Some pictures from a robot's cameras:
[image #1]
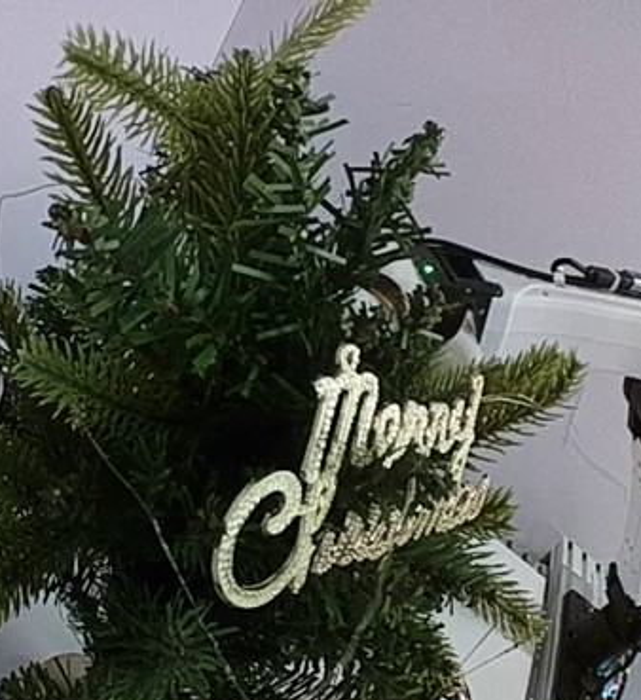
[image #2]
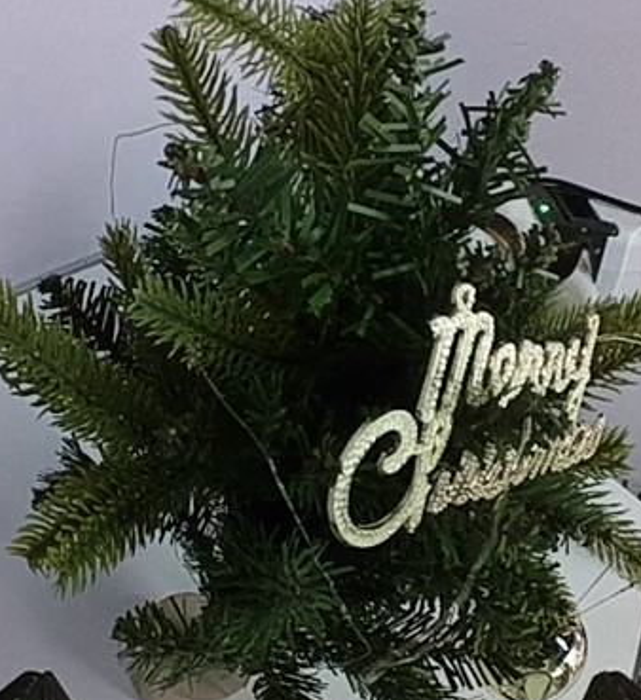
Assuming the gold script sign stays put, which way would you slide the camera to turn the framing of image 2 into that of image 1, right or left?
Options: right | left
right
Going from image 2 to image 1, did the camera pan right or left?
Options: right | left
right
